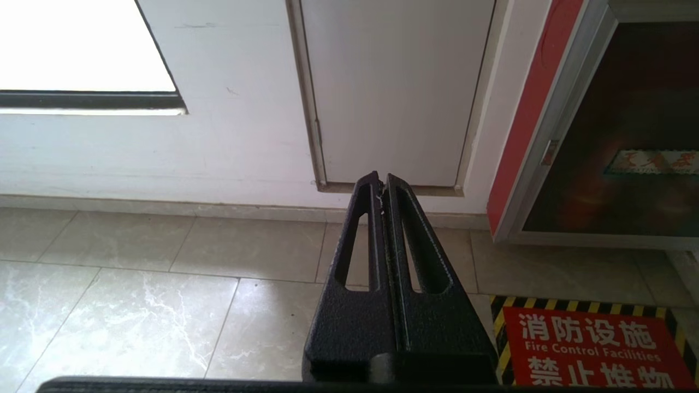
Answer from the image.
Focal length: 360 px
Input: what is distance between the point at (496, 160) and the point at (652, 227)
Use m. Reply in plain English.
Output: roughly 0.52 m
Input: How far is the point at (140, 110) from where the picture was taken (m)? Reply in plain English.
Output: Approximately 1.23 m.
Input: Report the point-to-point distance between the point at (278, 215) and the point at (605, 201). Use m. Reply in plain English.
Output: My estimate is 1.18 m.
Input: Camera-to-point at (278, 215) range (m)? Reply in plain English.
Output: The point at (278, 215) sits about 1.54 m away.
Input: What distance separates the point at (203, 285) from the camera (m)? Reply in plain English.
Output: Approximately 1.37 m.
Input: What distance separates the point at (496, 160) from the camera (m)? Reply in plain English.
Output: 1.21 m from the camera.
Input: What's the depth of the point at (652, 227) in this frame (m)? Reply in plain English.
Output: Approximately 1.12 m.
